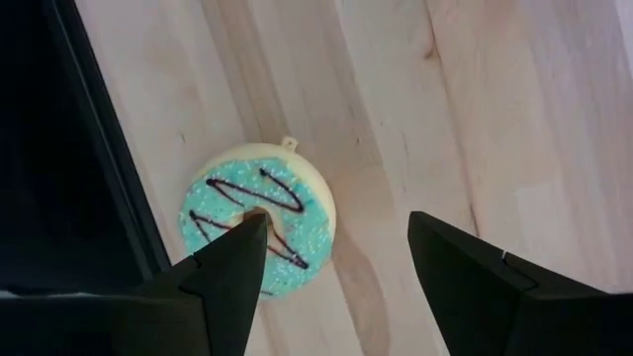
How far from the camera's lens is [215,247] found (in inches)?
3.09

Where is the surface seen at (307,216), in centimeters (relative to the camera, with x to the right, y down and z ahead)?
(-0.4, 2.0, 15.6)

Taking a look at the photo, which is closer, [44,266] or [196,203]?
[196,203]

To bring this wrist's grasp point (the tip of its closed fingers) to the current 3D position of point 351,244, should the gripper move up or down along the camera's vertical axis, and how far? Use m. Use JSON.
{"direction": "down", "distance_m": 0.022}

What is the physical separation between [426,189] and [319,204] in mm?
64

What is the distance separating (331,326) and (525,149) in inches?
5.83

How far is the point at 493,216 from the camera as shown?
176 mm

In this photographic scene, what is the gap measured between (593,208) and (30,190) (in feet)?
1.097

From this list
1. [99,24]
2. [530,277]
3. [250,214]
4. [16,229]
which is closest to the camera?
[530,277]

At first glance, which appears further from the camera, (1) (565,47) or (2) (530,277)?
(1) (565,47)

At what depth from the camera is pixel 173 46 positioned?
0.182 meters

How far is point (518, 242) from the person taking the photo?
0.576ft

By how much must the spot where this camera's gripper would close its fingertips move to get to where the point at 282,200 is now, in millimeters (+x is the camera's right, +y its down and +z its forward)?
(-27, -6, 47)

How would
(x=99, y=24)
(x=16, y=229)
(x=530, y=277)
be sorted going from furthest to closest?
(x=16, y=229) → (x=99, y=24) → (x=530, y=277)

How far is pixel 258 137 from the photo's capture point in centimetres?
18.3

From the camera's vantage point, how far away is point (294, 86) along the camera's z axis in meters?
0.178

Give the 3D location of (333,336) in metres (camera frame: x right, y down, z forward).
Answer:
(0.011, 0.097, 0.192)

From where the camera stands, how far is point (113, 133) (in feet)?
0.626

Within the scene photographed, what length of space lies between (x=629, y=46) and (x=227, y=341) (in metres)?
0.223

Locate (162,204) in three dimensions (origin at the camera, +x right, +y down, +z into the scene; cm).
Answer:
(-9.3, 1.8, 19.3)

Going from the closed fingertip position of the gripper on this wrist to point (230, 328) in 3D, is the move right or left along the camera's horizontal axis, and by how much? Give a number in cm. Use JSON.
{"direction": "left", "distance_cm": 3.0}

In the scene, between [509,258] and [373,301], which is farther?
[373,301]

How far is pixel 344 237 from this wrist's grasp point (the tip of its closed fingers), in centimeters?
7.8

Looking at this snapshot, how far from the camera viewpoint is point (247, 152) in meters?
0.160

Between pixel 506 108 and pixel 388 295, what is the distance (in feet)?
0.401

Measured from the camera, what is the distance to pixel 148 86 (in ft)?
0.610

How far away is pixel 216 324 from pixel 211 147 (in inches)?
5.38
